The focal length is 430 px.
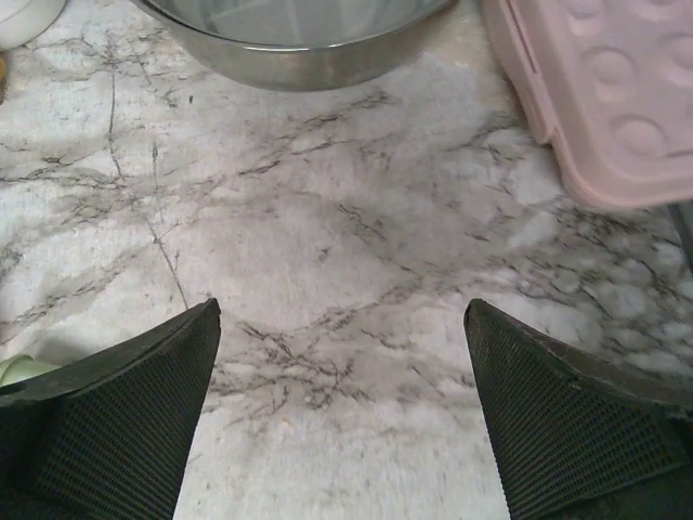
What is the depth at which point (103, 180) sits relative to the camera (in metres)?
0.306

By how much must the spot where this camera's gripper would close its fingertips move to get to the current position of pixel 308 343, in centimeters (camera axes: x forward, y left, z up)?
(12.1, 2.0, -3.4)

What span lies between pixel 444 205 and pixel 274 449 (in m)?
0.192

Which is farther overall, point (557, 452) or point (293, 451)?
point (293, 451)

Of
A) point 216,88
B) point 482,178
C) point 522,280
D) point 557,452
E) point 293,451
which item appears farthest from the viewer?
point 216,88

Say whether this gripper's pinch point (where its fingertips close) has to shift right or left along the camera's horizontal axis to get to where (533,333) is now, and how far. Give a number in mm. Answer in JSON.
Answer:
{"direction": "right", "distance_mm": 54}

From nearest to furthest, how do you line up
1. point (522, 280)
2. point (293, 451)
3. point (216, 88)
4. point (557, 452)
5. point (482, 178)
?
point (557, 452) → point (293, 451) → point (522, 280) → point (482, 178) → point (216, 88)

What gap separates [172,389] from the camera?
108 mm

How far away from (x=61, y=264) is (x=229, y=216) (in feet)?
0.392

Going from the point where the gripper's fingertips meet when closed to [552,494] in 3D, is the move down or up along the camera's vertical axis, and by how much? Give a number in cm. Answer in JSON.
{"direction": "down", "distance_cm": 3.0}

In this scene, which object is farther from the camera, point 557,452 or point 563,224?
point 563,224

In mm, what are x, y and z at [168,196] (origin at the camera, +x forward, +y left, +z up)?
(301, 128, 47)

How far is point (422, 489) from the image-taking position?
245mm

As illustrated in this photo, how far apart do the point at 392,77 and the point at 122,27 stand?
22.5 cm

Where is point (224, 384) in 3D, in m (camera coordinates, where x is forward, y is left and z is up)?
(0.265, 0.078, -0.076)

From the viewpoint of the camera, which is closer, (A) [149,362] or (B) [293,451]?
(A) [149,362]

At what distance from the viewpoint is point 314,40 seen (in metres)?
0.339

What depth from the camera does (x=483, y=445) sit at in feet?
0.824

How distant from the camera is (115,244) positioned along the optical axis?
0.959 feet

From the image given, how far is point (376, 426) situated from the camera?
0.256m

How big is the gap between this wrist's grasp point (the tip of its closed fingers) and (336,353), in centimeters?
12.6

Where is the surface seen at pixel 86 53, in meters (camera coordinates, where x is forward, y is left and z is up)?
(0.338, 0.212, 0.168)

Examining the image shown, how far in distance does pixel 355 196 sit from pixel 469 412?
158 mm

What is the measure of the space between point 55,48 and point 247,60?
0.204 meters

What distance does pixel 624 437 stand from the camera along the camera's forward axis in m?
0.064

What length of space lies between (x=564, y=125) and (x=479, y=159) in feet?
0.202

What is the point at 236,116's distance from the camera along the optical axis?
31.8 centimetres
